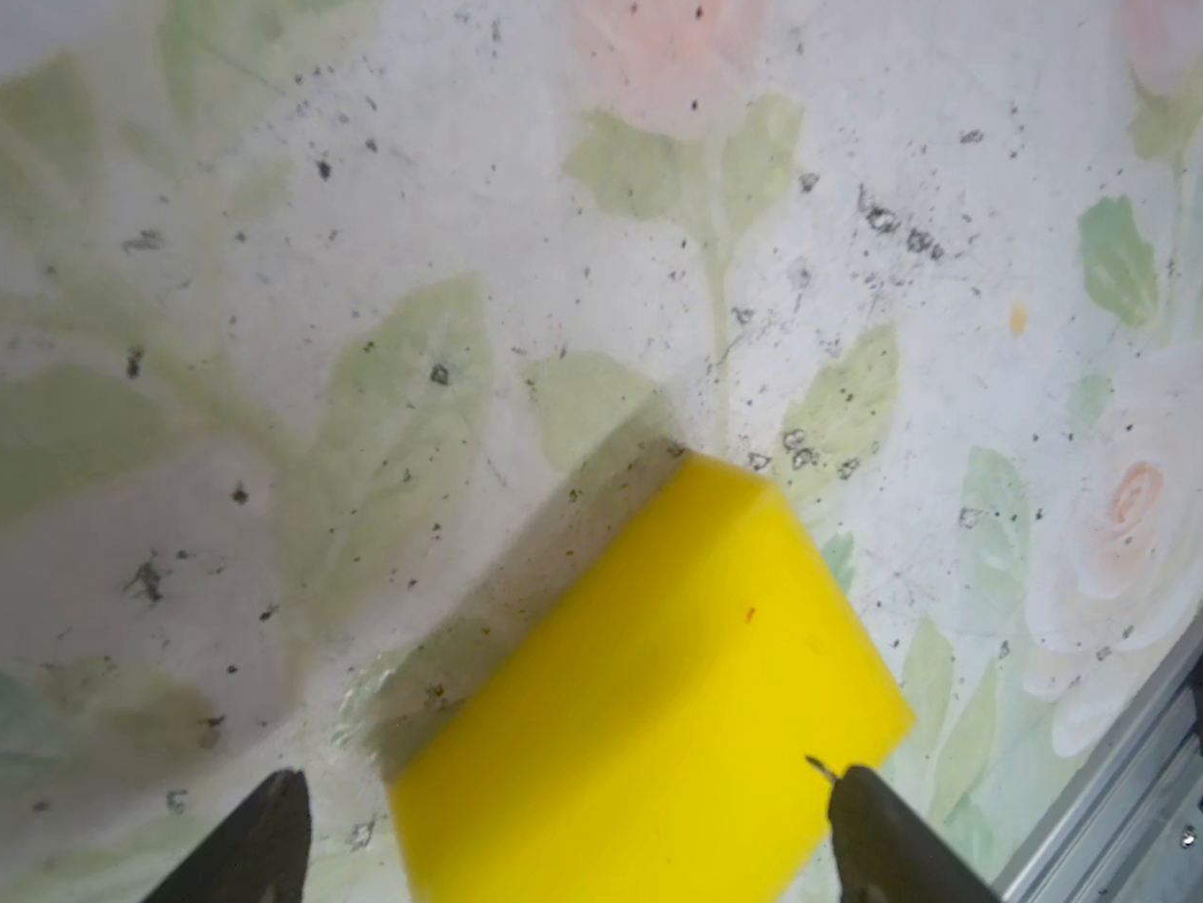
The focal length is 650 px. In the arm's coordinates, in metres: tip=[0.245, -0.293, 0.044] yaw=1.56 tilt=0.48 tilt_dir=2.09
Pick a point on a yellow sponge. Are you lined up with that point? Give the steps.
Yellow sponge: at (613, 810)
Spot straight below the gripper: (550, 761)
Gap right in the picture ≈ 0.011 m
Gap up in the picture ≈ -0.012 m
Picture right, in the arm's axes = (cos(yaw), sin(yaw)) = (cos(1.56), sin(1.56)) = (0.011, 1.000)
Picture up, in the arm's axes = (-sin(yaw), cos(yaw)) = (-1.000, 0.011)
Move = gap right × picture right + gap up × picture up = 0.011 × (0.011, 1.000) + (-0.012) × (-1.000, 0.011) = (0.012, 0.011) m
Goal = tip + move = (0.245, -0.293) + (0.012, 0.011) = (0.257, -0.282) m
Length of the move = √(0.012² + 0.011²) = 0.016 m
Lined up (within 0.02 m)? 0.016 < 0.02, so yes
